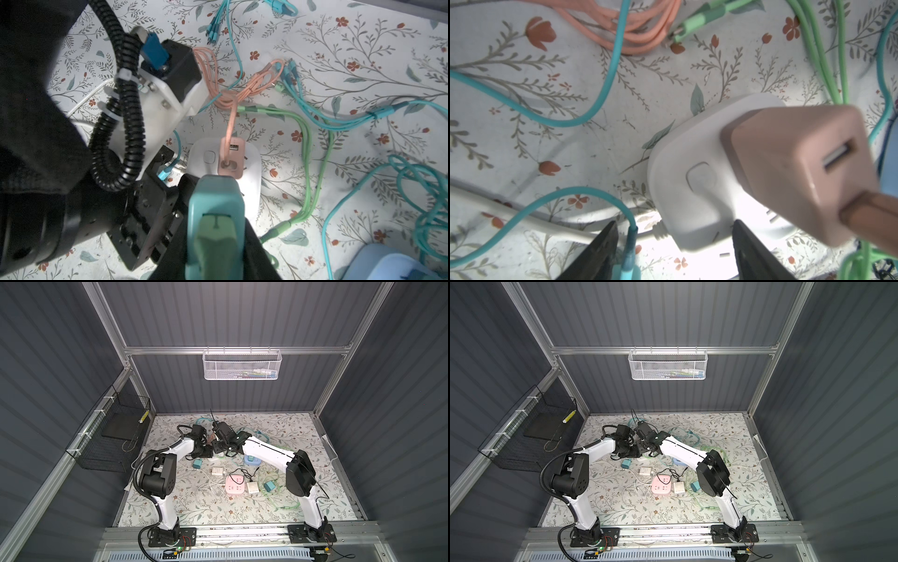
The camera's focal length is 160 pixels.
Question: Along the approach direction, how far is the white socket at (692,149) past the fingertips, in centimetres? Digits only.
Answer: 1.3

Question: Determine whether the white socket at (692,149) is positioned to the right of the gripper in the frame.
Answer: yes

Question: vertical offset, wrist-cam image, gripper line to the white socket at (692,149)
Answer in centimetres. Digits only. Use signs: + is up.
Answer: 4.4

